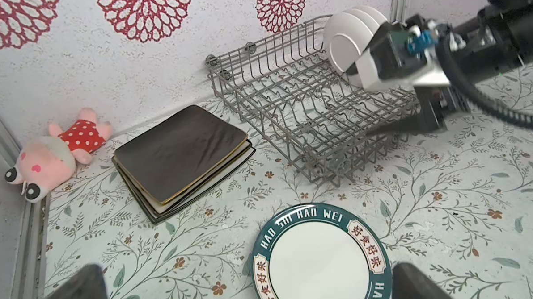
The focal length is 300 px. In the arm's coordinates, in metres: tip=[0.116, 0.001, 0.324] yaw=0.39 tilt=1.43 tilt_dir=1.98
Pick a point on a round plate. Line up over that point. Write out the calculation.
Round plate: at (320, 271)
Going straight down, the gripper lands: below the picture
Error right in the picture ≈ 0.053 m
Error up in the picture ≈ 0.168 m
Picture right, in the arm's axes = (cos(yaw), sin(yaw)) = (cos(0.39), sin(0.39)) = (0.925, 0.380)
Picture up, in the arm's axes = (-sin(yaw), cos(yaw)) = (-0.380, 0.925)
Move = error right * picture right + error up * picture up = 0.053 * (0.925, 0.380) + 0.168 * (-0.380, 0.925) = (-0.015, 0.176) m
New position = tip + move = (0.116, 0.001) + (-0.015, 0.176) = (0.101, 0.177) m
Distance to move = sqrt((-0.015)^2 + 0.176^2) = 0.177 m
Lined up before moving (within 0.02 m)? 0.177 >= 0.02, so no
